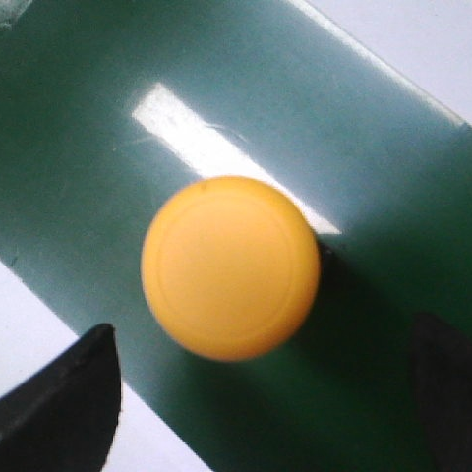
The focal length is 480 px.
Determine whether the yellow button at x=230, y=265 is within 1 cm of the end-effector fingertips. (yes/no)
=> No
